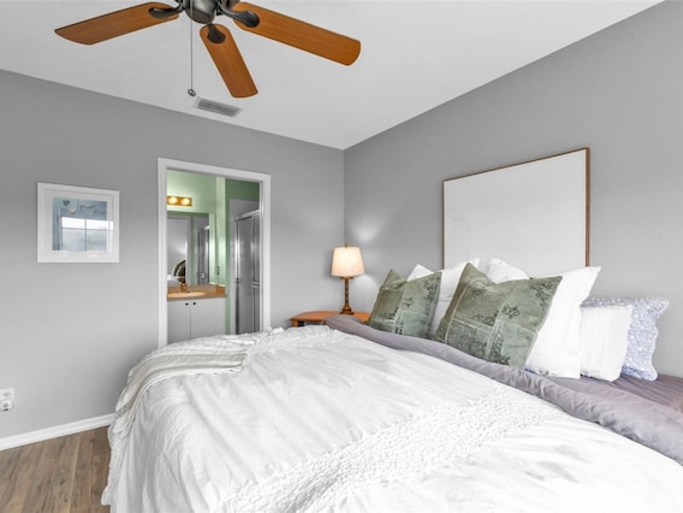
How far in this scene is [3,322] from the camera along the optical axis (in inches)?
101

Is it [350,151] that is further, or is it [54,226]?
[350,151]

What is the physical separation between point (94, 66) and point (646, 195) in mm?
3519

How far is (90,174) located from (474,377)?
3103mm

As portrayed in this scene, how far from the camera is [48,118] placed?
271 centimetres

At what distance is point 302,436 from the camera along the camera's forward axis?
1025 mm

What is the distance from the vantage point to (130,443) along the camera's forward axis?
55.1 inches

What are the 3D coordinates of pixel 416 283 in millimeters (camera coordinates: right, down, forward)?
(485, 173, 2225)

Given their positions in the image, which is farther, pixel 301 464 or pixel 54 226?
pixel 54 226

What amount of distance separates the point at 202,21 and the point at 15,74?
2.09 metres

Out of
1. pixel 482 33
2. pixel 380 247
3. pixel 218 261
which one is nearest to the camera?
pixel 482 33

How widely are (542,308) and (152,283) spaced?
9.68 ft

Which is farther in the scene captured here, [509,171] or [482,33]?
[509,171]

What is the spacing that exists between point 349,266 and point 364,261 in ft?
0.79

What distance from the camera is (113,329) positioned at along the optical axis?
2.92 metres

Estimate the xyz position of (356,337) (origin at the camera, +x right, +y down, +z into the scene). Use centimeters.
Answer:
(10, 50, 218)

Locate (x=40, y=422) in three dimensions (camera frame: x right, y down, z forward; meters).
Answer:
(-2.20, 1.21, 2.67)

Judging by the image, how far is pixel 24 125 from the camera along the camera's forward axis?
2.63 metres

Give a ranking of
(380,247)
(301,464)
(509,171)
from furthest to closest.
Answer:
1. (380,247)
2. (509,171)
3. (301,464)

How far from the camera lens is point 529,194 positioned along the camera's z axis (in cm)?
225

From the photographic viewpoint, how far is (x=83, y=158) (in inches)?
111

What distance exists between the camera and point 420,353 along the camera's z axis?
1760mm

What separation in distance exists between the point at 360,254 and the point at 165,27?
8.07ft
